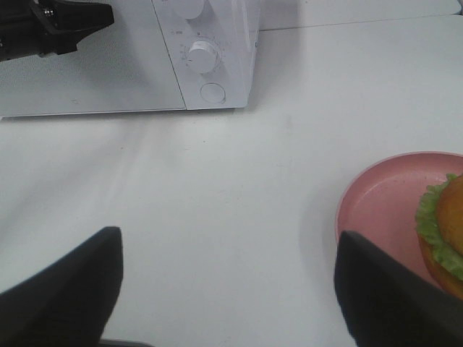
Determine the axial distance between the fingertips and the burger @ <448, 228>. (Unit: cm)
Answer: 14.2
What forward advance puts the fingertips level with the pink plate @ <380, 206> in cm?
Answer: 23.7
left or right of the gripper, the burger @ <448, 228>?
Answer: right
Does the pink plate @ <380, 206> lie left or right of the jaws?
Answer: right
